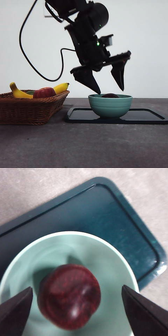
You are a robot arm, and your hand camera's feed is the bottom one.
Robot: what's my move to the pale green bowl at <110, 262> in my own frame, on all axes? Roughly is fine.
right: 3 centimeters; up: 0 centimeters; forward: 5 centimeters
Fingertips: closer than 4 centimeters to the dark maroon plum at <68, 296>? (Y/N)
Y
